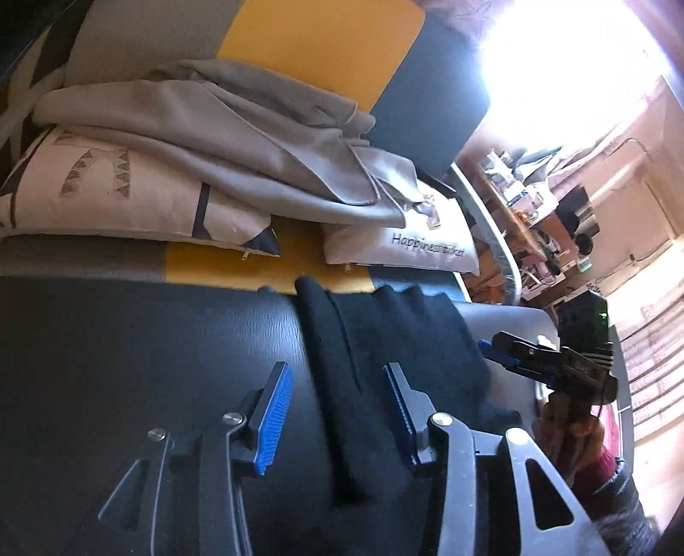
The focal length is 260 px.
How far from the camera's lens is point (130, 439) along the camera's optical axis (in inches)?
3.53

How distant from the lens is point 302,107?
0.373 m

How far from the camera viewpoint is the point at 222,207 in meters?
0.319

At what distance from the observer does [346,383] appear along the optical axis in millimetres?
160

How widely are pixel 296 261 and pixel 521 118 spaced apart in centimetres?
130.1

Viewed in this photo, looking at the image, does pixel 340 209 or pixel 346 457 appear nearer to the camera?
pixel 346 457

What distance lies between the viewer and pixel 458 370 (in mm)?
224

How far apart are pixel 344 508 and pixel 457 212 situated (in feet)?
2.410

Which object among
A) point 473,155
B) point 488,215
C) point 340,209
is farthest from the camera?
point 473,155

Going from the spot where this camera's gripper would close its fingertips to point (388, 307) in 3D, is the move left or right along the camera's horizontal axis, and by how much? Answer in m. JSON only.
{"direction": "right", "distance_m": 0.044}

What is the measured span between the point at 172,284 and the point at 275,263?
27.3cm

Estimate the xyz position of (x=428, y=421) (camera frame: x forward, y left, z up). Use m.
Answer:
(0.075, -0.030, -0.039)

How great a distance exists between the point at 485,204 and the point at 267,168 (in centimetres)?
109.6

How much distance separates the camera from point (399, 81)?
17.73 inches

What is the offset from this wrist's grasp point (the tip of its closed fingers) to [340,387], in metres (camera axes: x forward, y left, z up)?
(0.026, -0.003, -0.020)

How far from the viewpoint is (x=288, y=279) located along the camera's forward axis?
16.40 inches

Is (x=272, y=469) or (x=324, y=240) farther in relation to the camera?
(x=324, y=240)

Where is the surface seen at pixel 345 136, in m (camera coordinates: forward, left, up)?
(0.489, -0.021, 0.345)

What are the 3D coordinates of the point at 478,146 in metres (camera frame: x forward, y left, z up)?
(0.964, -0.672, 0.717)

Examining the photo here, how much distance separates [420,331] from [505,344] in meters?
0.088

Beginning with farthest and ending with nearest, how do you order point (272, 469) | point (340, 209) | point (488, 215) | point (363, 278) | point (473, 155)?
1. point (473, 155)
2. point (488, 215)
3. point (363, 278)
4. point (340, 209)
5. point (272, 469)

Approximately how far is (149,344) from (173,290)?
3.9 cm

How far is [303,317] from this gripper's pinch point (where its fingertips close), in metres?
0.057

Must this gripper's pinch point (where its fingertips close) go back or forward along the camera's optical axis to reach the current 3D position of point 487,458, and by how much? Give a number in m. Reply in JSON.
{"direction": "back", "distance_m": 0.070}

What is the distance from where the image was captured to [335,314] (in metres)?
0.187

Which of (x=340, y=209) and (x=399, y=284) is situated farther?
(x=399, y=284)

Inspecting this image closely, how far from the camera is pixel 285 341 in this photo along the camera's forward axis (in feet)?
0.545
